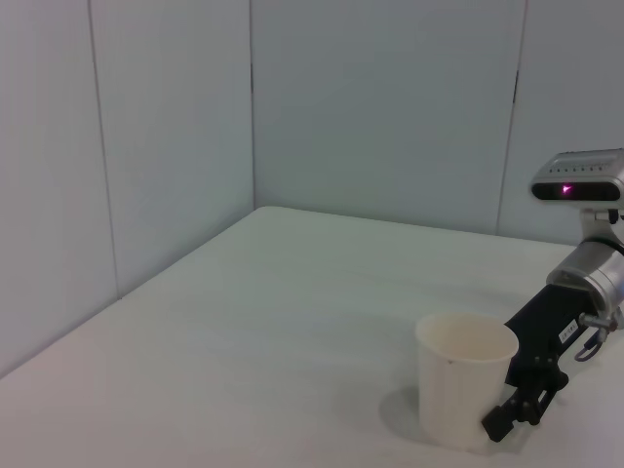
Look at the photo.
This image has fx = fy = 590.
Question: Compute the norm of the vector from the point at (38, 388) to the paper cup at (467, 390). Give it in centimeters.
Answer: Approx. 34.3 centimeters

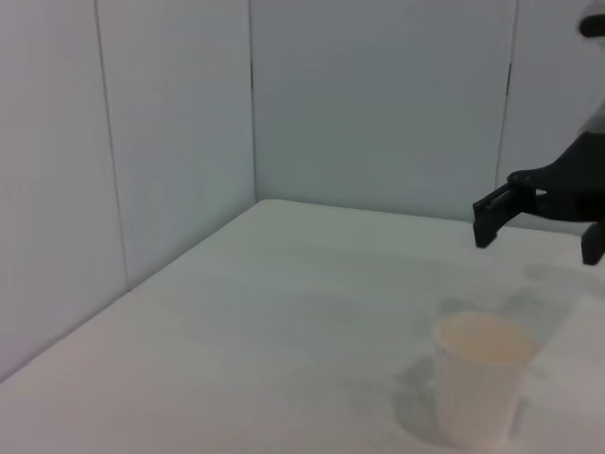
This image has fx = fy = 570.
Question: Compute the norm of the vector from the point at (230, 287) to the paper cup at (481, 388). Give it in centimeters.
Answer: Approx. 35.2 centimeters

